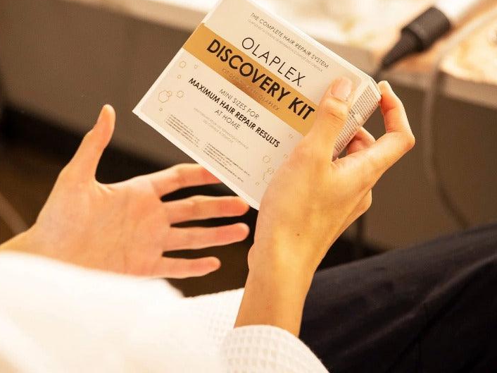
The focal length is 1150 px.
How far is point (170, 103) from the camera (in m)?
0.930
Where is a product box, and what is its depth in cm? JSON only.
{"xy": [248, 93], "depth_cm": 90.4}
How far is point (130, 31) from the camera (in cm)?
180.4
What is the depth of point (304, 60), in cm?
88.1
